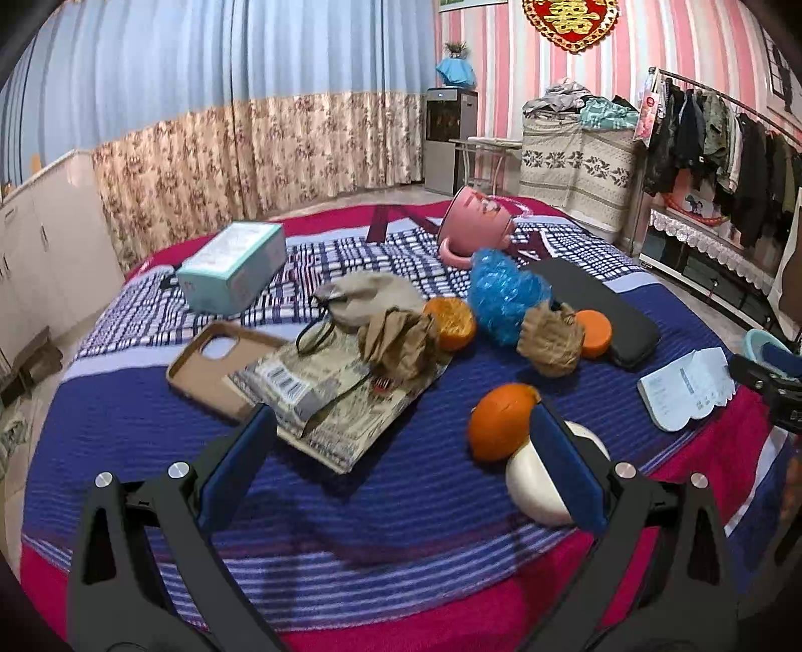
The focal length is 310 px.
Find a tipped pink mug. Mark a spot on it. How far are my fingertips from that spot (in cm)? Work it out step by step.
Where the fingertips would meet: at (400, 400), depth: about 13.1 cm
Tipped pink mug: at (473, 223), depth: about 30.6 cm
Forward = object depth - fingertip depth = 30.6 - 13.1 = 17.5 cm
Right of the fingertips: about 7.6 cm
Down from the fingertips: about -13.4 cm
Straight-line distance = sqrt(forward^2 + right^2 + down^2) = sqrt(17.5^2 + 7.6^2 + (-13.4)^2) = 23.3 cm
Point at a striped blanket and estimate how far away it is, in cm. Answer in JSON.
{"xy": [401, 502], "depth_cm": 13.5}
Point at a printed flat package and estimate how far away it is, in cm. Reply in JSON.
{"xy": [326, 400], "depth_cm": 16.5}
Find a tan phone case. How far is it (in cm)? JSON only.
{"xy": [216, 362], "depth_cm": 21.0}
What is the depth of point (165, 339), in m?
0.222
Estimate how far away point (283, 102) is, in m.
1.750
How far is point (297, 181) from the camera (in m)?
2.205
